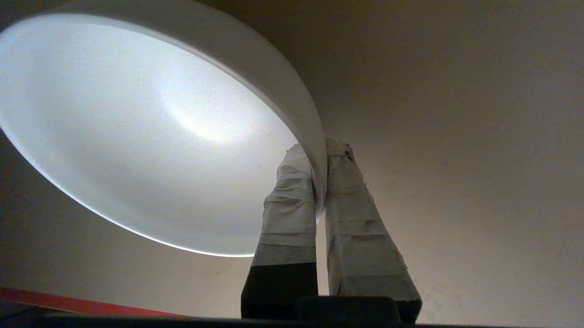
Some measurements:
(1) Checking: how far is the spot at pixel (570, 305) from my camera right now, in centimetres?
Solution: 26 cm
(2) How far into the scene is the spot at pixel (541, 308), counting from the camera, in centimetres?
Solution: 27 cm
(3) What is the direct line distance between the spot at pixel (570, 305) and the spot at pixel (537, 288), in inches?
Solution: 1 in
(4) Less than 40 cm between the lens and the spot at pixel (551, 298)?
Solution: Yep
